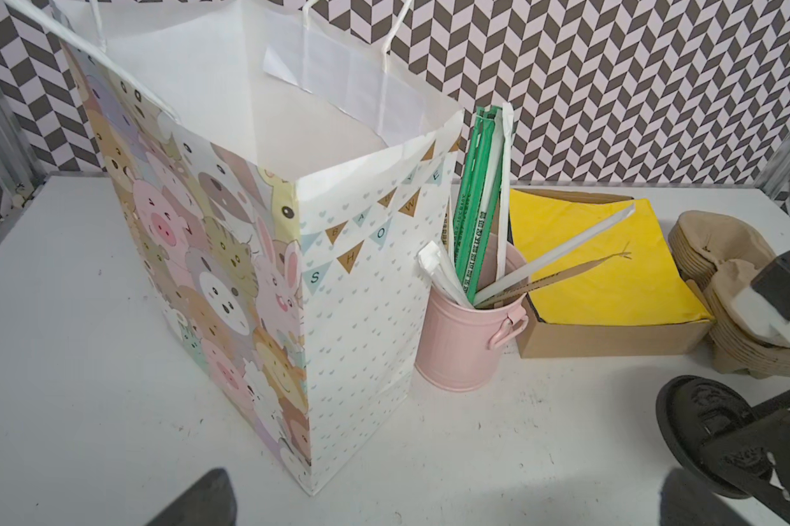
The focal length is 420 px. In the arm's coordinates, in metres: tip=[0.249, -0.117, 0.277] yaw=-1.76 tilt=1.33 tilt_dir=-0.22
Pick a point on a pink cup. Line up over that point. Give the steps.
Pink cup: at (462, 346)
Spot straight below the gripper: below the image
Error right in the image ≈ 0.056 m
Error up in the image ≈ 0.195 m
Image right, in the arm's axes = (cos(yaw), sin(yaw)) = (cos(-1.76), sin(-1.76)) = (-0.188, -0.982)
Image up, in the arm's axes = (-sin(yaw), cos(yaw)) = (0.982, -0.188)
Move = error right × image right + error up × image up = 0.056 × (-0.188, -0.982) + 0.195 × (0.982, -0.188) = (0.181, -0.092) m
New position = tip + move = (0.249, -0.117) + (0.181, -0.092) = (0.430, -0.209) m
Length of the move = √(0.181² + (-0.092)²) = 0.203 m
Lined up before the move (within 0.02 m)? 0.203 ≥ 0.02, so no
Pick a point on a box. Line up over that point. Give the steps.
Box: at (613, 339)
Spot straight below the gripper: below the image
Error right in the image ≈ 0.226 m
Error up in the image ≈ 0.248 m
Image right, in the arm's axes = (cos(yaw), sin(yaw)) = (cos(-1.76), sin(-1.76)) = (-0.188, -0.982)
Image up, in the arm's axes = (-sin(yaw), cos(yaw)) = (0.982, -0.188)
Move = error right × image right + error up × image up = 0.226 × (-0.188, -0.982) + 0.248 × (0.982, -0.188) = (0.201, -0.269) m
New position = tip + move = (0.249, -0.117) + (0.201, -0.269) = (0.450, -0.386) m
Length of the move = √(0.201² + (-0.269)²) = 0.336 m
Lined up before the move (within 0.02 m)? 0.336 ≥ 0.02, so no
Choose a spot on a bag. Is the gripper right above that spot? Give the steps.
Bag: at (355, 293)
Spot straight below the gripper: below the image
Error right in the image ≈ -0.031 m
Error up in the image ≈ 0.123 m
Image right, in the arm's axes = (cos(yaw), sin(yaw)) = (cos(-1.76), sin(-1.76)) = (-0.188, -0.982)
Image up, in the arm's axes = (-sin(yaw), cos(yaw)) = (0.982, -0.188)
Move = error right × image right + error up × image up = -0.031 × (-0.188, -0.982) + 0.123 × (0.982, -0.188) = (0.127, 0.007) m
New position = tip + move = (0.249, -0.117) + (0.127, 0.007) = (0.376, -0.110) m
Length of the move = √(0.127² + 0.007²) = 0.127 m
Lined up (within 0.02 m)? 0.127 ≥ 0.02, so no
